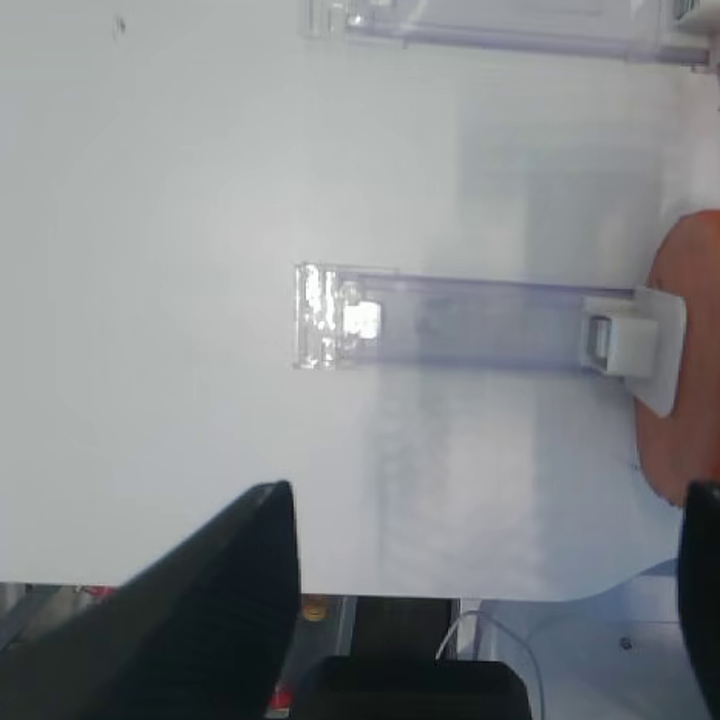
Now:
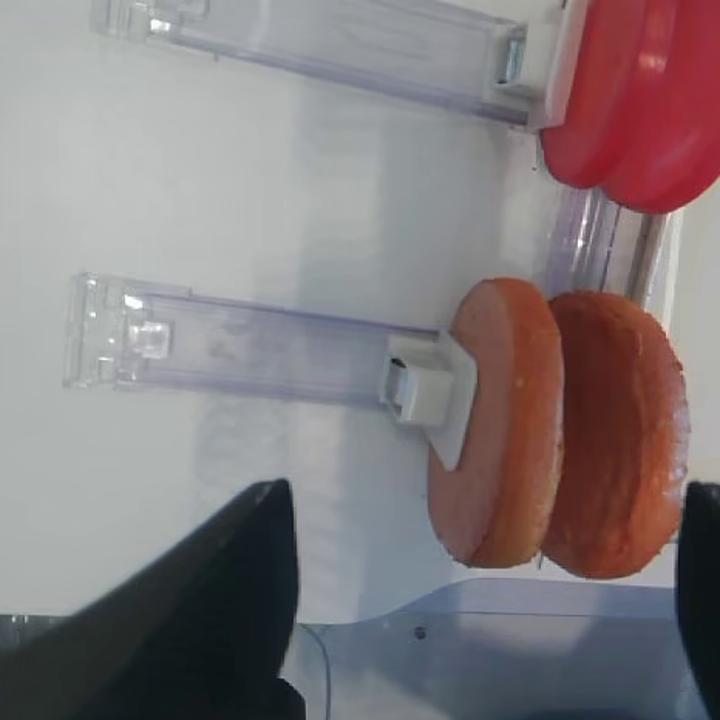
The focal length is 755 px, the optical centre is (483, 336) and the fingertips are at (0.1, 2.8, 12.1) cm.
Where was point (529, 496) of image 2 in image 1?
out of view
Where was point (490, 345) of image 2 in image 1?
[698, 275]
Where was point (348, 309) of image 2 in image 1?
[542, 275]
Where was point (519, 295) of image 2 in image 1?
out of view
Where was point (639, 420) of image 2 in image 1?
out of view
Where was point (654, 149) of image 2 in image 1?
out of view
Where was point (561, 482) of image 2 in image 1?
out of view
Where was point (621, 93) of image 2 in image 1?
out of view
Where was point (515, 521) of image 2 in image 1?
out of view
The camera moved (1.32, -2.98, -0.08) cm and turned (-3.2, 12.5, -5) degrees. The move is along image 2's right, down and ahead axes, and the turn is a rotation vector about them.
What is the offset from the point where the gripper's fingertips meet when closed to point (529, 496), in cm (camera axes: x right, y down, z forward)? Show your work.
Same point in image 1: out of view, so can't triangulate
Estimated depth ~ 20.7 cm
Right of the camera = (x - centre x) * depth / focal length = (529 - 483) * 20.7 / 755 = 1.3 cm
Down from the camera = (y - centre y) * depth / focal length = (496 - 336) * 20.7 / 755 = 4.4 cm
Offset = (right, down, depth) - fingertips = (1.3, 4.4, 20.7) - (0.1, 2.8, 12.1) = (1.2, 1.6, 8.6) cm
Would closing now pinch that exact spot? no
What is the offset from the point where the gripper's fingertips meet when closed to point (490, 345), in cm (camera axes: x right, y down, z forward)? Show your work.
Same point in image 1: (698, 275)
Lens distortion: small
With the camera's turn undone = (698, 275) rotated by (3.2, -12.5, 5) degrees = (535, 247)
Disparity in y = 247 - 345 = -98 px
Pixels from centre = 247 - 336 = -89 px
Depth = (focal length * move down - pixels from centre * move ahead) / disparity = (755 * (-2.98) - (-89) * (-0.08)) / (-98) = (-2249.9 - 7.12) / (-98) = -2257.02 / (-98) = 23.0 cm
Right of the camera = (x - centre x) * depth / focal length = (490 - 483) * 23.0 / 755 = 0.2 cm
Down from the camera = (y - centre y) * depth / focal length = (345 - 336) * 23.0 / 755 = 0.3 cm
Offset = (right, down, depth) - fingertips = (0.2, 0.3, 23.0) - (0.1, 2.8, 12.1) = (0.1, -2.5, 10.9) cm
Would closing now pinch that exact spot? no
